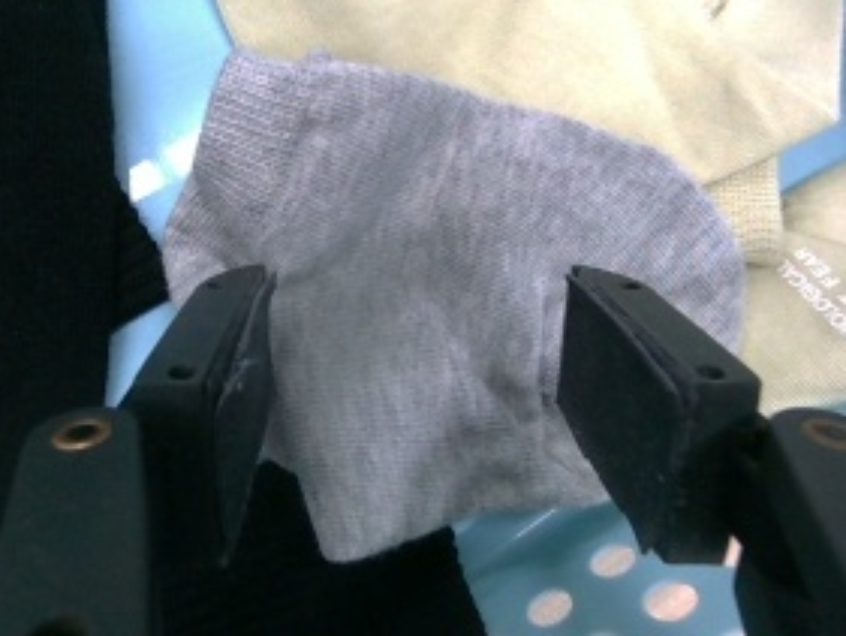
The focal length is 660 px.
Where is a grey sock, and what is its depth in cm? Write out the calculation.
Pixel: (419, 200)
Endpoints: (379, 550), (502, 106)
Apparent span = sqrt((502 - 379)^2 + (550 - 106)^2) = 461 px
True span: about 7.9 cm
Depth = focal length * true span / apparent span = 660 * 7.9 / 461 = 11.3 cm
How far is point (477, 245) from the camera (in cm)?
11.8
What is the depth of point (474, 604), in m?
0.122
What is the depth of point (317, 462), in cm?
10.7
